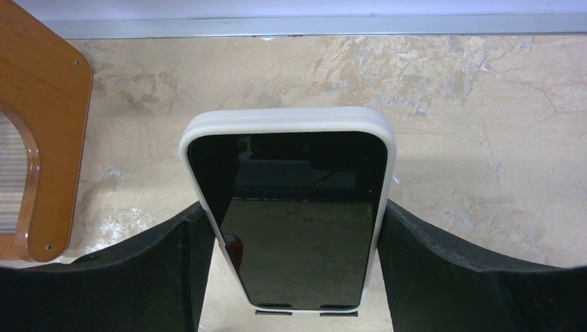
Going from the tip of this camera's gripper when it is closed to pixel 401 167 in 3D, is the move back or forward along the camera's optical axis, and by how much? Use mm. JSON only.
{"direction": "forward", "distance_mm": 118}

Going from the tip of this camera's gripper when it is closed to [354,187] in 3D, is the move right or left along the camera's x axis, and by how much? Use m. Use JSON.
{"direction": "right", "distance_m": 0.021}

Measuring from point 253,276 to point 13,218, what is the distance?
260 millimetres

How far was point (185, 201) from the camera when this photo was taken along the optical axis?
270mm

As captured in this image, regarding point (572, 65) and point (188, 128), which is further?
point (572, 65)

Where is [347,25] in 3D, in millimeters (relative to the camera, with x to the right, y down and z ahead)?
(49, -146, 301)

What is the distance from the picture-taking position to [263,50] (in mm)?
296

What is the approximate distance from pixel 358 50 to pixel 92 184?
28.2 centimetres

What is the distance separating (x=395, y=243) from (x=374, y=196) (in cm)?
2.0

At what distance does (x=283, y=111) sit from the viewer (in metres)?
0.099

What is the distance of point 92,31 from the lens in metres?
0.311

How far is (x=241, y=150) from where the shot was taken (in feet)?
0.325

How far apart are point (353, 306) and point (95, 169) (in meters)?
0.258

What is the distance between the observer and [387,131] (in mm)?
93

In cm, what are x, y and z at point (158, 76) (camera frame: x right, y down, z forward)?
(-13.9, -9.3, 29.5)

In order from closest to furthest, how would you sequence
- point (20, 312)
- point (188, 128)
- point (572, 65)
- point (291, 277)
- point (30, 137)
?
point (20, 312), point (188, 128), point (291, 277), point (30, 137), point (572, 65)

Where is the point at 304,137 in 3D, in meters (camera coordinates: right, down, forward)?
(0.002, -0.011, 0.094)

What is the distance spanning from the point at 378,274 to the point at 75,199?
278 mm

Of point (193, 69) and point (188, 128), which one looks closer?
point (188, 128)

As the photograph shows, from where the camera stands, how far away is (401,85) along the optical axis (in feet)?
0.928

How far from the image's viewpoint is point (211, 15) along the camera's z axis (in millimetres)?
306

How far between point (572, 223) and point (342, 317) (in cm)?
21.0

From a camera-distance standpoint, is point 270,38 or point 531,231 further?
point 270,38

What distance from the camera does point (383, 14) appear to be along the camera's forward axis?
11.91 inches

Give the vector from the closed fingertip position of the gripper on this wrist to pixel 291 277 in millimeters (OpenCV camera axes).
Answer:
(-2, 41, 10)

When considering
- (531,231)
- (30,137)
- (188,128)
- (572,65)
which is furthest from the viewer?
(572,65)

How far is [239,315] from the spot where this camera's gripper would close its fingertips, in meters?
0.152
